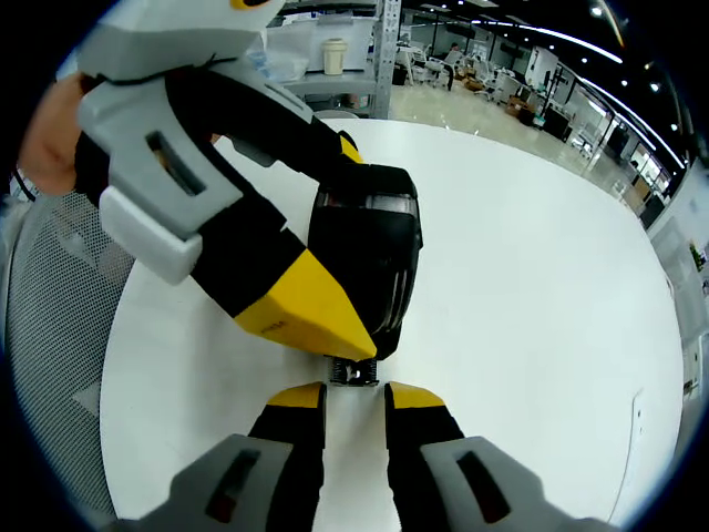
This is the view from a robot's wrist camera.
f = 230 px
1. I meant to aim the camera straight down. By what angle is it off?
33 deg.
